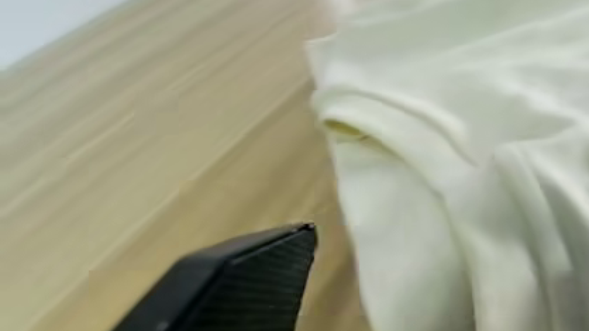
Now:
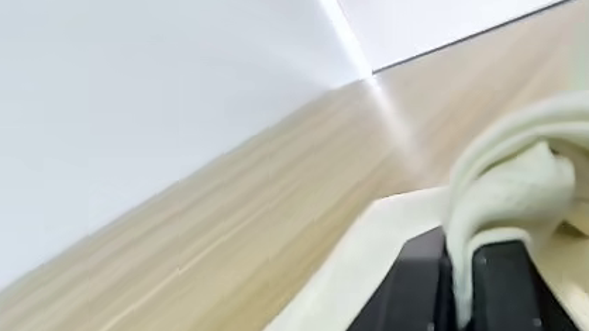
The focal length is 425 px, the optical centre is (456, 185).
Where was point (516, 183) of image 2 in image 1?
moved
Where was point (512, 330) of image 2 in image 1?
on the gripper
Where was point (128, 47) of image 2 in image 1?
out of view
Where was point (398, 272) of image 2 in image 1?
on the gripper
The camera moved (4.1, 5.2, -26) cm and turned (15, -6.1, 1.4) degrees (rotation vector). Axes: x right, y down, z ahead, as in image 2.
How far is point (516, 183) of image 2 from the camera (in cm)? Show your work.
In image 1: it moved, so can't triangulate
Estimated depth ≈ 8.3 cm
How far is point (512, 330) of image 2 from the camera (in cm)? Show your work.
In image 1: it moves with the camera, so can't triangulate
Estimated depth ≈ 6.2 cm
